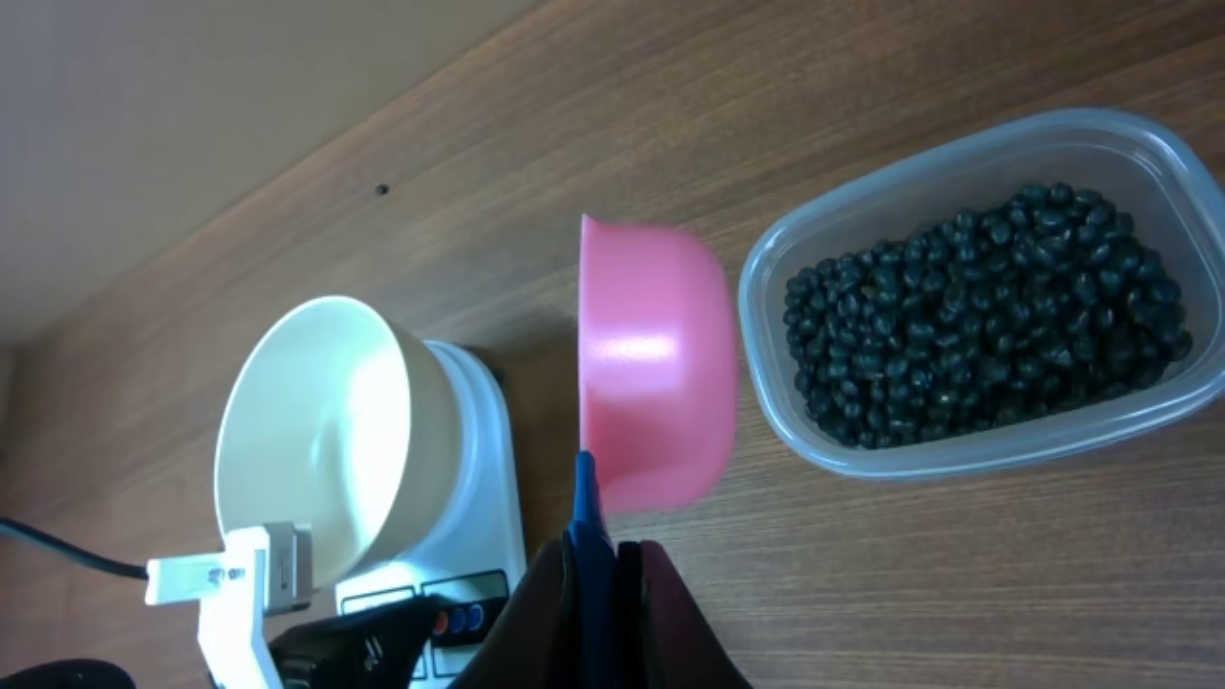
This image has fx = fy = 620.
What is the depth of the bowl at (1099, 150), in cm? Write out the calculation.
Actual size ≈ 12.1 cm
Edges: (949, 144), (1033, 460)
Size in pixels = √((1033 − 949)² + (460 − 144)²) = 327 px
Depth = focal length × actual size / size in pixels = 620 × 12.1 / 327 = 22.9 cm
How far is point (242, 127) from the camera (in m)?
0.56
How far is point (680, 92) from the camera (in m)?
0.40
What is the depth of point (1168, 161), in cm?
20.6
